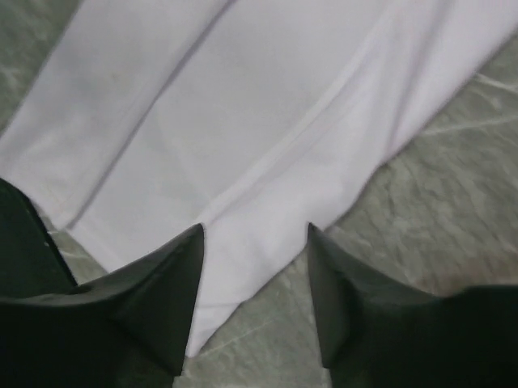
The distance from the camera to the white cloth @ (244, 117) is 0.25 m.
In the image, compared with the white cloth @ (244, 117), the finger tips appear lower.
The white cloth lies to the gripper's left.
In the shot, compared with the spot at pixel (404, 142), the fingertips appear lower.
